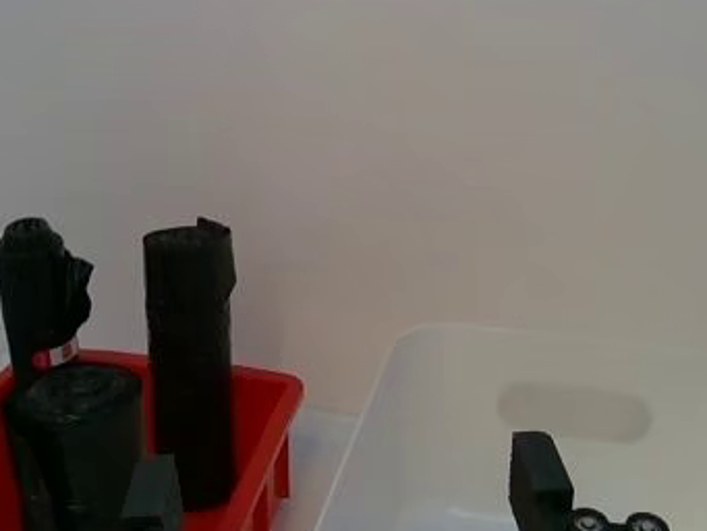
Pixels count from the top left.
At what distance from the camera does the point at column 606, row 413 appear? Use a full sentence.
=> Measured from the camera, the point at column 606, row 413 is 17.5 inches away.
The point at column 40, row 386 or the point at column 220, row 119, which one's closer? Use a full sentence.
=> Comparing the point at column 220, row 119 with the point at column 40, row 386, the nearer to the camera is the point at column 40, row 386.
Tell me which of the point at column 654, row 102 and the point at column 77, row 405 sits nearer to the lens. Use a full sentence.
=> Of the point at column 654, row 102 and the point at column 77, row 405, nearest the camera position is the point at column 77, row 405.
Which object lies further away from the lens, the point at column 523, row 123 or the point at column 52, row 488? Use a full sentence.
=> For the point at column 523, row 123 versus the point at column 52, row 488, the deeper object is the point at column 523, row 123.
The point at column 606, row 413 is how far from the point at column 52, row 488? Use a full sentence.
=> The straight-line distance between the point at column 52, row 488 and the point at column 606, row 413 is 11.5 inches.
